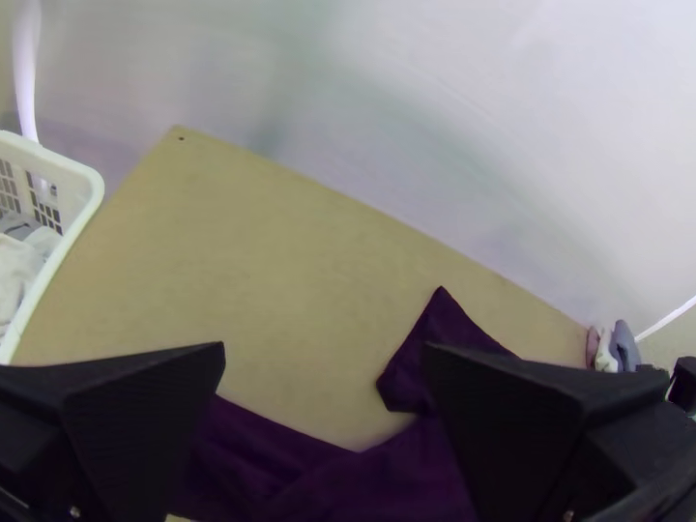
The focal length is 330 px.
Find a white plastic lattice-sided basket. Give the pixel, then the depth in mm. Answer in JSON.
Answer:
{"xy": [89, 198], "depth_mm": 319}

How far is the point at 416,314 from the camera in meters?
0.42

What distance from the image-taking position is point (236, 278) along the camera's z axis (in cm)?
33.3

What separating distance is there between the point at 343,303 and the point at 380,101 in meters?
0.30

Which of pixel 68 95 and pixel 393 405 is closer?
pixel 393 405

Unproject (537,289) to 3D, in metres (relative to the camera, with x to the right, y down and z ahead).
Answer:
(0.466, 0.067, 0.720)

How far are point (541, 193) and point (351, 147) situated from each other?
1.165 ft

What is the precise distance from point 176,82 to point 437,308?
522 millimetres

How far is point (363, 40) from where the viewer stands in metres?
0.38

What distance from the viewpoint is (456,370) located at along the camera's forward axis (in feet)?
0.28

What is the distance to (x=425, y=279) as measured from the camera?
1.540ft

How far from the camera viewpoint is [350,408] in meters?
0.31

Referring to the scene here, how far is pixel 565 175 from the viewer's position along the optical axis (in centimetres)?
49.1

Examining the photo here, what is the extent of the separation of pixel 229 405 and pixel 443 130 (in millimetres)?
465

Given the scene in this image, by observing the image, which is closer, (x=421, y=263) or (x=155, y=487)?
(x=155, y=487)

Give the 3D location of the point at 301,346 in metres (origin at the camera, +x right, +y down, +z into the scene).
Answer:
(-0.047, 0.086, 0.326)

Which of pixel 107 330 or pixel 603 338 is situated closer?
pixel 107 330

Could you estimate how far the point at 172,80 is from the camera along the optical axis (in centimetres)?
41.6
